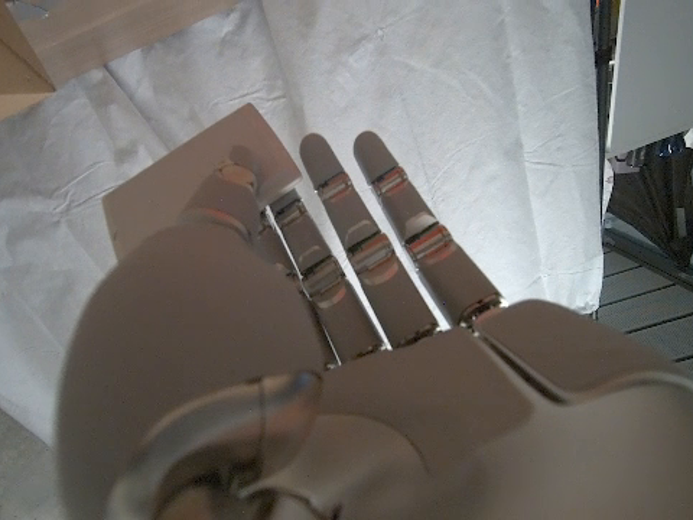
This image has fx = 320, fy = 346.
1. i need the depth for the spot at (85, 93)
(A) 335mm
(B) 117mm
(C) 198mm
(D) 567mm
D
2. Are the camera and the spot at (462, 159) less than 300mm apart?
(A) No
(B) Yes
A
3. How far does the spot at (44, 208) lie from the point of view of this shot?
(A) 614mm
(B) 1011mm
A
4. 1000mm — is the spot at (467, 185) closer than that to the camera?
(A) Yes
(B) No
A
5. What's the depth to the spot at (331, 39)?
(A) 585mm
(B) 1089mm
A
